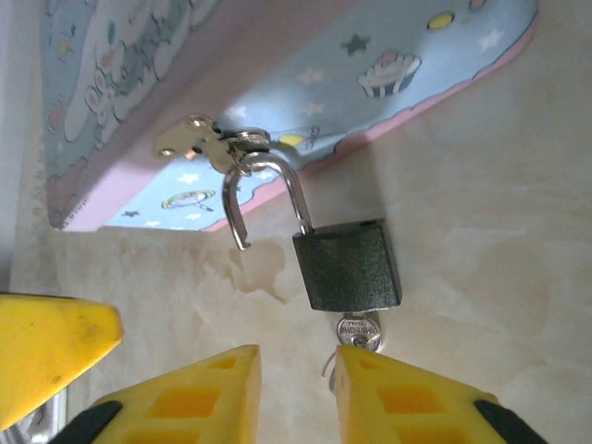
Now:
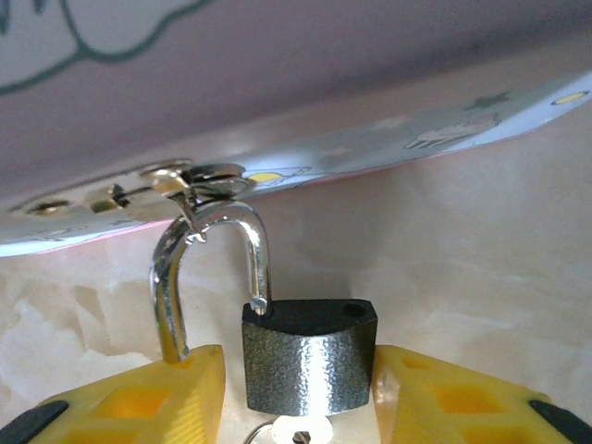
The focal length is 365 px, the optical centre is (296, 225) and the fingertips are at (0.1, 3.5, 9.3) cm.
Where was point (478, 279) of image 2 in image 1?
[487, 195]
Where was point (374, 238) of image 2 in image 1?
[398, 179]
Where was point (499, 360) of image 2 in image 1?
[515, 266]
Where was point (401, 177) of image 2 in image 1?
[413, 127]
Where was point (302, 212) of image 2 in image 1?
[350, 172]
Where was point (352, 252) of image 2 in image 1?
[384, 193]
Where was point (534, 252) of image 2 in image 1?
[536, 160]
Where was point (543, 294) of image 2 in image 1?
[550, 197]
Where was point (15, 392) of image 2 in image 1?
[204, 322]
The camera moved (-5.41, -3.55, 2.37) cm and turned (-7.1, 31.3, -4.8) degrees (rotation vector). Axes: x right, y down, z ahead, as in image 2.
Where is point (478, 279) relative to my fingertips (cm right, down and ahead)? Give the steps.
Match in image 1: (487, 195)
Lens distortion: small
Without the rotation = (487, 195) rotated by (7.1, -31.3, 4.8) degrees = (277, 160)
Disparity in x = 277 - 478 = -201 px
Pixels from centre = 277 - 296 = -19 px
Depth = (focal length · move right - pixels from centre · move ahead) / disparity = (365 · (-5.41) - (-19) · 2.37) / (-201) = (-1974.65 - (-45.03)) / (-201) = -1929.62 / (-201) = 9.6 cm
Right of the camera = (x - centre x) · depth / focal length = (478 - 296) · 9.6 / 365 = 4.8 cm
Down from the camera = (y - centre y) · depth / focal length = (279 - 225) · 9.6 / 365 = 1.4 cm
Offset = (right, down, depth) - fingertips = (4.8, 1.4, 9.6) - (0.1, 3.5, 9.3) = (4.7, -2.1, 0.3) cm
Between the fingers? maybe
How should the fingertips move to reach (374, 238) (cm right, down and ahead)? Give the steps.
Match in image 1: (398, 179)
Lens distortion: small
Without the rotation = (398, 179) rotated by (7.1, -31.3, 4.8) degrees = (199, 132)
Disparity in x = 199 - 374 = -175 px
Pixels from centre = 199 - 296 = -97 px
Depth = (focal length · move right - pixels from centre · move ahead) / disparity = (365 · (-5.41) - (-97) · 2.37) / (-175) = (-1974.65 - (-229.89)) / (-175) = -1744.76 / (-175) = 10.0 cm
Right of the camera = (x - centre x) · depth / focal length = (374 - 296) · 10.0 / 365 = 2.1 cm
Down from the camera = (y - centre y) · depth / focal length = (238 - 225) · 10.0 / 365 = 0.4 cm
Offset = (right, down, depth) - fingertips = (2.1, 0.4, 10.0) - (0.1, 3.5, 9.3) = (2.0, -3.1, 0.7) cm
Between the fingers? no
